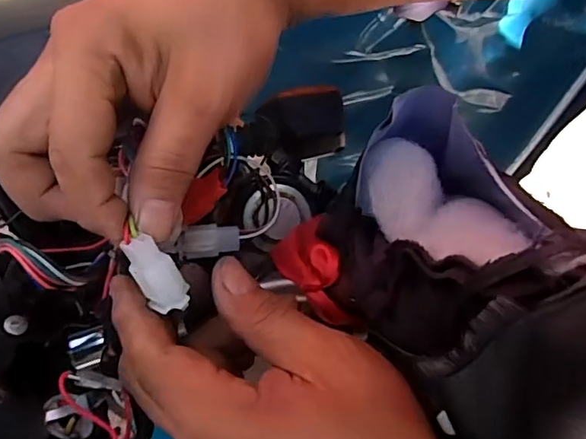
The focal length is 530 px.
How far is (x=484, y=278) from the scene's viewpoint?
0.670 feet

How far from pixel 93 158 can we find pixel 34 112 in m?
0.037

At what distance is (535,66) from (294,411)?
469 mm

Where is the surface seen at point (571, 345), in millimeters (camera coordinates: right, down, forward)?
(94, 42, 190)

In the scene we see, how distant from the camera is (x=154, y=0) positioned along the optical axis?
7.45 inches

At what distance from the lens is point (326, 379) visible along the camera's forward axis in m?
0.212

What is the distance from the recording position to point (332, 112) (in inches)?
15.94

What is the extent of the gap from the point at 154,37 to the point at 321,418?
0.153m

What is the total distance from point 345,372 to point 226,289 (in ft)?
0.193

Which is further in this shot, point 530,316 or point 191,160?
point 191,160

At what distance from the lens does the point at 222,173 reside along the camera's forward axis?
0.849 ft

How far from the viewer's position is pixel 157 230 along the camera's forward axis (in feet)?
0.706

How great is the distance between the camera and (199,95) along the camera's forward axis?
0.197 meters

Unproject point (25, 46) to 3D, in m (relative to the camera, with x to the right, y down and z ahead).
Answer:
(-0.162, -0.105, 0.307)

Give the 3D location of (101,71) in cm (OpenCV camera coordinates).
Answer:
(-7.0, -5.4, 18.7)

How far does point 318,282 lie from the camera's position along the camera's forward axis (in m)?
0.272

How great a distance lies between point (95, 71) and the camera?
186mm

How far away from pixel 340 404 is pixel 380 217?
9.4 centimetres

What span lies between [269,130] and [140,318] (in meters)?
0.210
